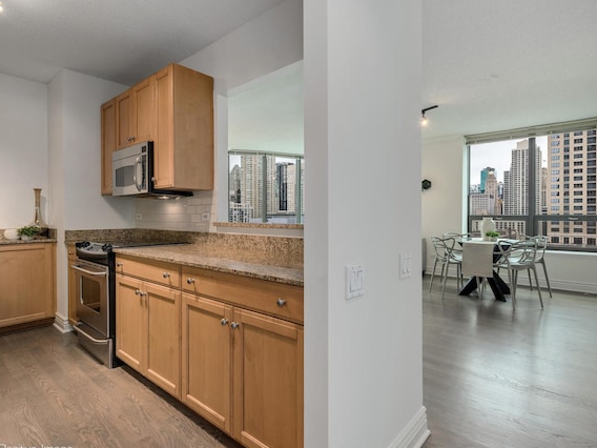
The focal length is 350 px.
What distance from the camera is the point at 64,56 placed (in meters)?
3.21

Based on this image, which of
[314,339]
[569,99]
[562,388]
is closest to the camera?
[314,339]

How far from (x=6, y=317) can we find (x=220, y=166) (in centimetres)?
263

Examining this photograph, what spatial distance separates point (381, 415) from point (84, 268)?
2.68 m

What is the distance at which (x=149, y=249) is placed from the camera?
2595 mm

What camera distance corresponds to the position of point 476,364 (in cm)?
271

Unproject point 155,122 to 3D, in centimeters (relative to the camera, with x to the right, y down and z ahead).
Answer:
(-118, -84, 291)

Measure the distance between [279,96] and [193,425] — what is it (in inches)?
141

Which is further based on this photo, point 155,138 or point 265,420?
point 155,138

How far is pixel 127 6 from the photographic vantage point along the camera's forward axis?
242 cm

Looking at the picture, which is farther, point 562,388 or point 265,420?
point 562,388

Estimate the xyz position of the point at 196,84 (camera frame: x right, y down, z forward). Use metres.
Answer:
(-0.83, -1.14, 2.86)

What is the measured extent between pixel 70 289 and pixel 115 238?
0.66m

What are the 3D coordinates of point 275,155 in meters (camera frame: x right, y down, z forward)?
(-0.51, -1.58, 7.97)

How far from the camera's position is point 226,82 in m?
2.86

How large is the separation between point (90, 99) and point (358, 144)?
3496mm

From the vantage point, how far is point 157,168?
294cm

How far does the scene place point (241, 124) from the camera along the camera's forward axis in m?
5.59

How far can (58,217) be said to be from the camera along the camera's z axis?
12.1 ft

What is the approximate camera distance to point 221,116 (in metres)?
3.00

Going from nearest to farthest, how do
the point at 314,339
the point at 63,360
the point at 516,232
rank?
the point at 314,339 < the point at 63,360 < the point at 516,232

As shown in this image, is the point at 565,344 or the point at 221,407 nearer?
the point at 221,407

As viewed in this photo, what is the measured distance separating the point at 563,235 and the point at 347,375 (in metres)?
5.77
